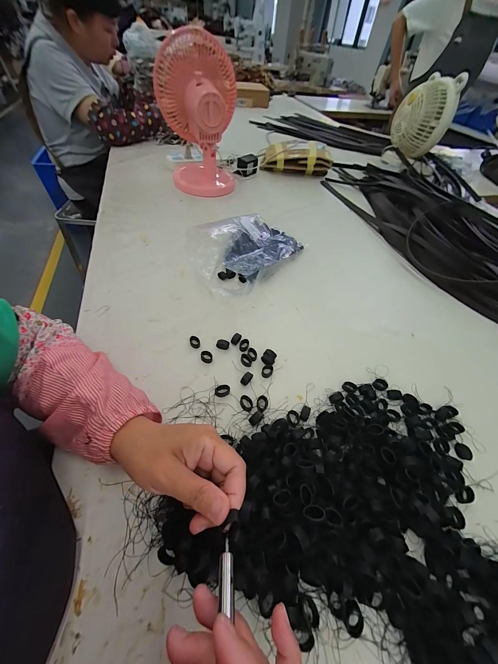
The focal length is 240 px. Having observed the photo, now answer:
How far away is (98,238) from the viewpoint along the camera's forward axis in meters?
0.542

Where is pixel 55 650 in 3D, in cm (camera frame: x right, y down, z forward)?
(-15.5, 25.6, 19.3)

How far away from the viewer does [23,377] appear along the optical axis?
255mm

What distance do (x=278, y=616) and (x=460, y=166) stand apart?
155.7cm

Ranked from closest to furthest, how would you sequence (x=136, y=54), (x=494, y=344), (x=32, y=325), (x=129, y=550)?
(x=129, y=550) < (x=32, y=325) < (x=494, y=344) < (x=136, y=54)

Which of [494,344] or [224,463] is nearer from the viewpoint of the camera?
[224,463]

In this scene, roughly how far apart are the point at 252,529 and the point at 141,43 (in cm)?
200.1

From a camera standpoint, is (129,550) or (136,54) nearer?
(129,550)

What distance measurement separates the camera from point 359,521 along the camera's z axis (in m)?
0.243

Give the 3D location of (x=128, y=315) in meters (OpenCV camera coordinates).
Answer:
(-0.207, -0.028, 0.413)

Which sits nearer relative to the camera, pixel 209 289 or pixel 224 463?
pixel 224 463

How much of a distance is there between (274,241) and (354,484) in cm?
47.3

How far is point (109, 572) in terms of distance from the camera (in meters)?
0.223

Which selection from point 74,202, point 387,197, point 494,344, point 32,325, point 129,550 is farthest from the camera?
point 74,202

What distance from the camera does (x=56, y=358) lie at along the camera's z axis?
0.881ft

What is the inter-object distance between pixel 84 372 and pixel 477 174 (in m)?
1.589

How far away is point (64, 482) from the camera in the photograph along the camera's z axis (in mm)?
259

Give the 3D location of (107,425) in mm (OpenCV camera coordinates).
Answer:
(-130, 86, 220)

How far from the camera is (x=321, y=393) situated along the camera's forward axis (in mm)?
358

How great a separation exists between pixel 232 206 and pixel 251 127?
984mm

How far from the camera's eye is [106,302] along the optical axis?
0.422 meters

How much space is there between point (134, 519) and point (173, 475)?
0.111 metres

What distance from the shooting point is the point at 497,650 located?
8.22 inches
